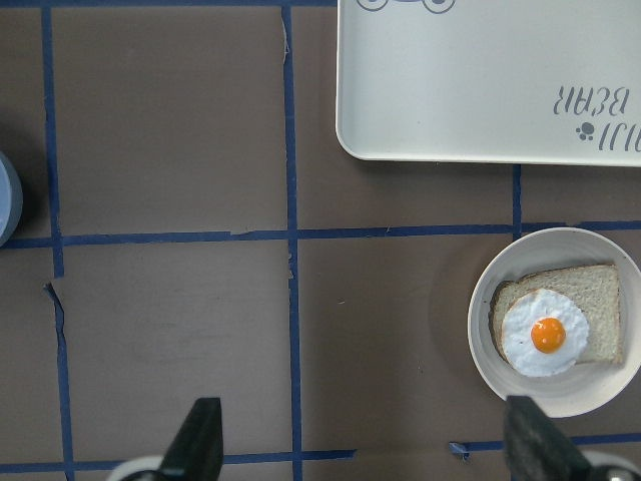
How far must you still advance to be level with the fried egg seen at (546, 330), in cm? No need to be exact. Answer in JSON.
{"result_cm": 31}
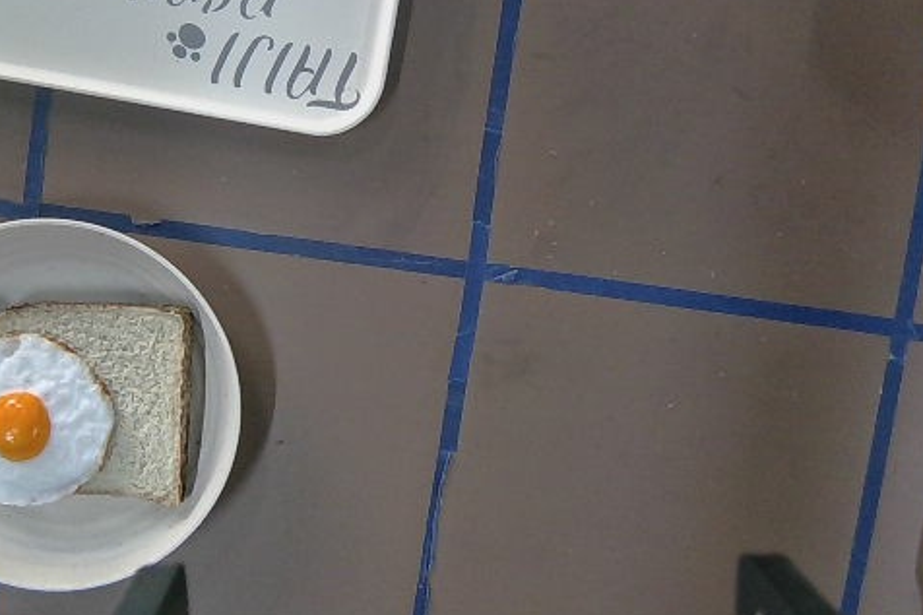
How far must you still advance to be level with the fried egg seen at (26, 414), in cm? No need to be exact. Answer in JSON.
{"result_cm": 30}
